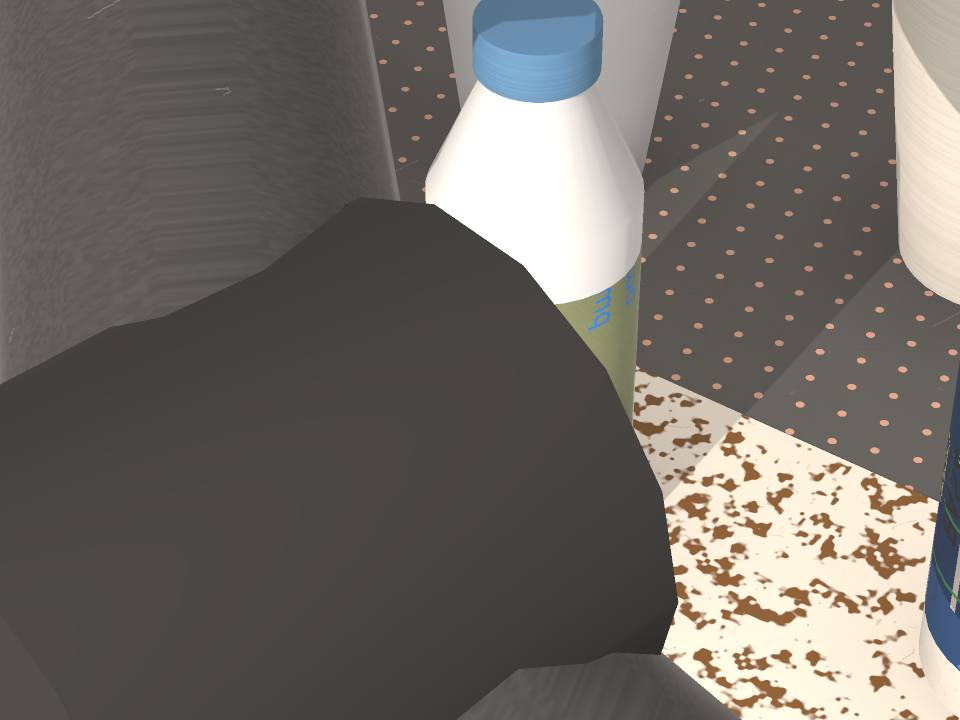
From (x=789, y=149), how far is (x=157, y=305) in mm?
515

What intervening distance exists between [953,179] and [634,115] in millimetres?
100

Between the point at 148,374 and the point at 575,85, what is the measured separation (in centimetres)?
29.5

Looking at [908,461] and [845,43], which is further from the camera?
[845,43]

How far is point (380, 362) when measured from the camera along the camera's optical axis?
1.226 ft

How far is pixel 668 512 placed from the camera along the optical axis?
0.76m

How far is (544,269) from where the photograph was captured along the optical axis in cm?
66.8

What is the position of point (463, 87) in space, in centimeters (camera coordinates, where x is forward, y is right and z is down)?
(84.3, -0.5, -8.1)

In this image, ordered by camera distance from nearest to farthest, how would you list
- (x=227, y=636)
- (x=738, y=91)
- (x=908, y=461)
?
(x=227, y=636), (x=908, y=461), (x=738, y=91)

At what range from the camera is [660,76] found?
84.1 centimetres

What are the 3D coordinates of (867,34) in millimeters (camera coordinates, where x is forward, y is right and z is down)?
(930, 126, -106)

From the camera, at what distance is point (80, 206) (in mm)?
406

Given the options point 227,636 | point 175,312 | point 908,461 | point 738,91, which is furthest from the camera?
point 738,91

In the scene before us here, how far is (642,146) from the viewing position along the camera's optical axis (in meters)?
0.86

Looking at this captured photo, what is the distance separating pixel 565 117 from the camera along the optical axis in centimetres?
65.7

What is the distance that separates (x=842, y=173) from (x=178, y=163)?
492mm

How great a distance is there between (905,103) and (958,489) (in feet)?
0.54

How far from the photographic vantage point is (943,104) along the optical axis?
2.553ft

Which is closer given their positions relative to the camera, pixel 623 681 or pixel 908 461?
pixel 623 681

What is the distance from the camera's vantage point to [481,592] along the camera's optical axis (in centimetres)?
37.0

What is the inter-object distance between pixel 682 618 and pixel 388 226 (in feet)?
1.15

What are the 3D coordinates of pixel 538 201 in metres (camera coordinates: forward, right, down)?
(0.661, 0.014, -0.037)

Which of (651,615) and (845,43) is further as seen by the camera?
(845,43)
